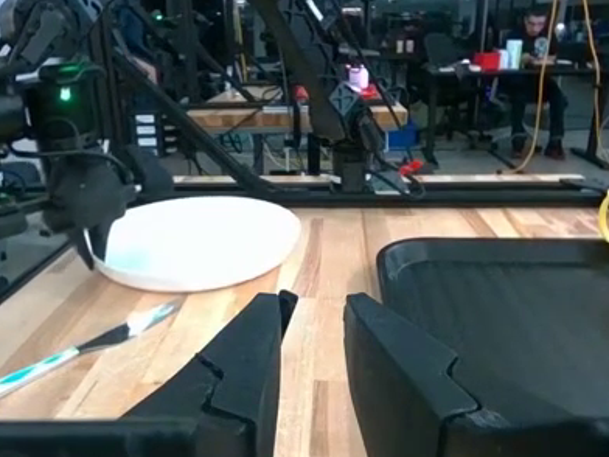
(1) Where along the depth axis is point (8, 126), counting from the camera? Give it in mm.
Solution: 414 mm
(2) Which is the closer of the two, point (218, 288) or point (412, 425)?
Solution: Point (412, 425)
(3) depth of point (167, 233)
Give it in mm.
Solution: 647 mm
